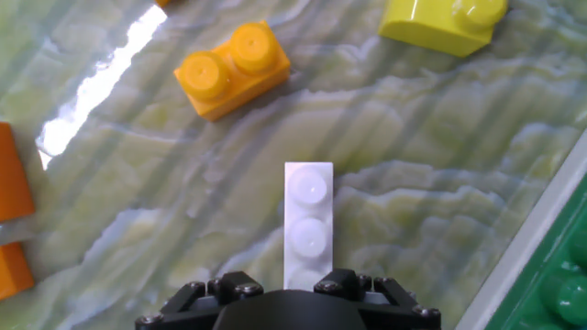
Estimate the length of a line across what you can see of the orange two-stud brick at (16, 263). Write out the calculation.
Physical size ≈ 3.3 cm
Opposite edges: (16, 242), (16, 292)
Apparent size = 292 − 242 = 50 px
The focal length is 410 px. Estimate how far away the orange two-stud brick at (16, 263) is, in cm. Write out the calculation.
Depth = focal length × physical size / apparent size = 410 × 3.3 / 50 = 27.1 cm
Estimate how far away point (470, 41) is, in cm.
25.6
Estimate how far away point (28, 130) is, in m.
0.277
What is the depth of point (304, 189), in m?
0.245
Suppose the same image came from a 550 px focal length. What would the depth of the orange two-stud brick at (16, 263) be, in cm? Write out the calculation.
Depth = focal length × physical size / apparent size = 550 × 3.3 / 50 = 36.3 cm
